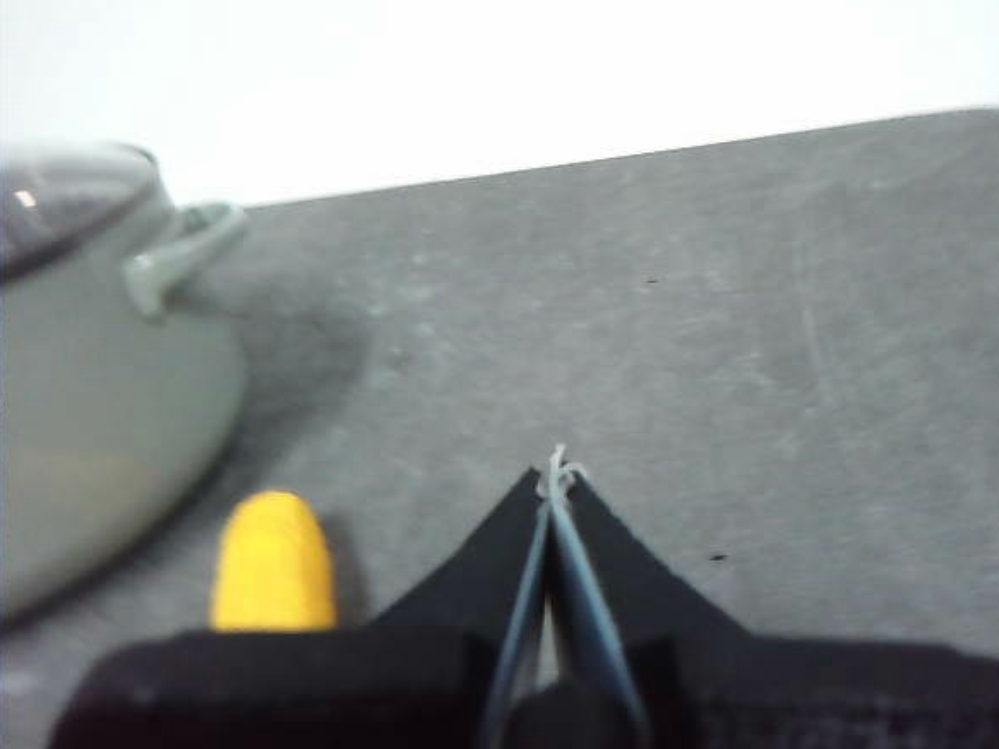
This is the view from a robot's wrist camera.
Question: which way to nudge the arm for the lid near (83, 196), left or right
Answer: left

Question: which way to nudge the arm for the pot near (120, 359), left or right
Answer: left

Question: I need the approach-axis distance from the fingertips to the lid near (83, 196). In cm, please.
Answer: 29.3 centimetres

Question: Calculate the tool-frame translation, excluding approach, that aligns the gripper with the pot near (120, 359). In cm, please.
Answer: left: 17.3 centimetres, then down: 4.8 centimetres

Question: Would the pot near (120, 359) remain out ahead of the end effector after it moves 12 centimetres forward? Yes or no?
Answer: yes

